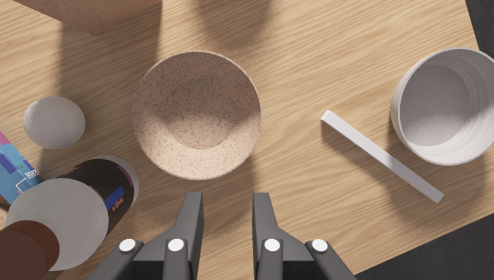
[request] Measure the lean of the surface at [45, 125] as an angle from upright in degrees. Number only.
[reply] 81
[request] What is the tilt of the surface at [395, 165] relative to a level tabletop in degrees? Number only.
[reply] 0
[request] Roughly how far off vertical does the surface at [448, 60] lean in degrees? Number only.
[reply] 24
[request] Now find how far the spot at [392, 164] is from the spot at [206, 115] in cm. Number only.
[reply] 17
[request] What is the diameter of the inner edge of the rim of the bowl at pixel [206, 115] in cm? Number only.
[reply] 10
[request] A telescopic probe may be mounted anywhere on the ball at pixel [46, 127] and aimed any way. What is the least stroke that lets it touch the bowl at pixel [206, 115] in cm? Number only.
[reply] 4
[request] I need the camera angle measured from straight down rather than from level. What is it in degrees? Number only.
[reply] 10
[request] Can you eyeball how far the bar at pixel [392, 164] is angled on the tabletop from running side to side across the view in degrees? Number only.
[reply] 35
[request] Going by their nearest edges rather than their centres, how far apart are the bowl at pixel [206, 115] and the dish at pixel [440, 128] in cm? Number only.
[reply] 10
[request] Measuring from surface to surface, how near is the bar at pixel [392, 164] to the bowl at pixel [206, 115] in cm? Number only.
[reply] 6
